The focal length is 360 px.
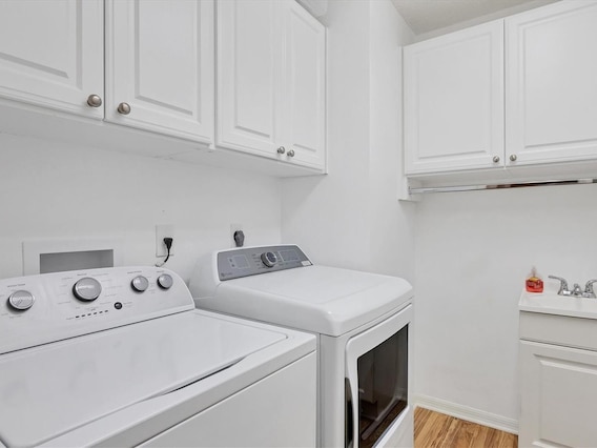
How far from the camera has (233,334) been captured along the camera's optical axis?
1.05 metres

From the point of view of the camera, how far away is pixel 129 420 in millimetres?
608

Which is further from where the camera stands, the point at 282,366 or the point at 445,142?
the point at 445,142

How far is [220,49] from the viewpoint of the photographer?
1328mm

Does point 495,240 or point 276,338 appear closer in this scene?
point 276,338

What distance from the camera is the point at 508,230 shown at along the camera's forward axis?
221 cm

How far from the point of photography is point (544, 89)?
1.77 metres

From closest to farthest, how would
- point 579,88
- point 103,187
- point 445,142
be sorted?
1. point 103,187
2. point 579,88
3. point 445,142

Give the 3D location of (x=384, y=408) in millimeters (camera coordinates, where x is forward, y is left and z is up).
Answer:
(1408, -336, -721)

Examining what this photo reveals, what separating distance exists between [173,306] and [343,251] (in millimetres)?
932

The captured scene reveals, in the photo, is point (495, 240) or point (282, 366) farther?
point (495, 240)

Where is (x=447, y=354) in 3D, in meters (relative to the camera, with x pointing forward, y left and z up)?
(2.42, -1.01, -0.89)

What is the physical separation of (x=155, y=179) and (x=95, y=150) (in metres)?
0.24

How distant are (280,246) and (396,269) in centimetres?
78

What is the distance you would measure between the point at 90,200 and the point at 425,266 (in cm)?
205

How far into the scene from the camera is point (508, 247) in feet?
7.25

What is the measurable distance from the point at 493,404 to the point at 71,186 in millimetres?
2565

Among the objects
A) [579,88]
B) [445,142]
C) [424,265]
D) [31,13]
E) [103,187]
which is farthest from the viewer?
[424,265]

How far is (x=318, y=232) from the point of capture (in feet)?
6.57

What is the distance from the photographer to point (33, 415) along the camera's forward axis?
62 centimetres

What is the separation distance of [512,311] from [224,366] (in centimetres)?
203

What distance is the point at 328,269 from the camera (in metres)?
1.79

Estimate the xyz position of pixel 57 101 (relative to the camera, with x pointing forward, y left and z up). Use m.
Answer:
(0.92, 0.60, 0.30)
